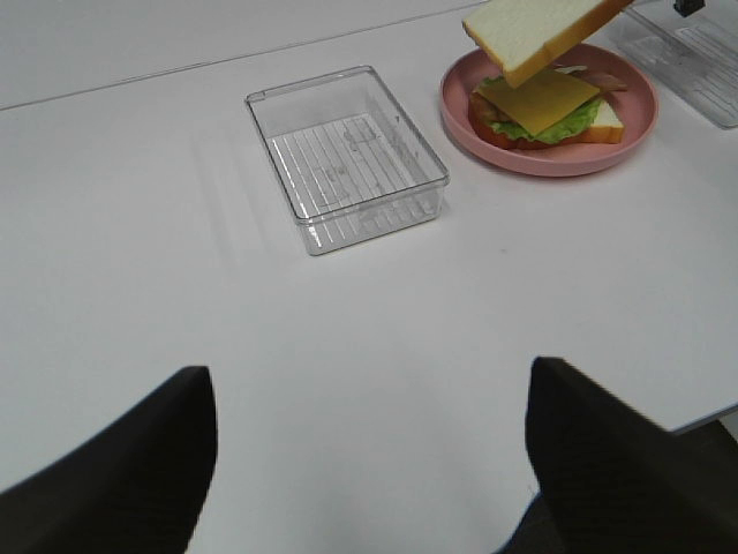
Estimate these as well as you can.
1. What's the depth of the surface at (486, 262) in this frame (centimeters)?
46.4 centimeters or so.
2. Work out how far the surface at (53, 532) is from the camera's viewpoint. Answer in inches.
Roughly 2.5 inches from the viewpoint.
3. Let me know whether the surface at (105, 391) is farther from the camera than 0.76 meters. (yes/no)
No.
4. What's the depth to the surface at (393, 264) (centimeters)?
I'd estimate 46.6 centimeters.
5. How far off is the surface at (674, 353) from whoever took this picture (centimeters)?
Roughly 40.2 centimeters.
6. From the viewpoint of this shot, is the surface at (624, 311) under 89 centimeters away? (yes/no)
Yes.
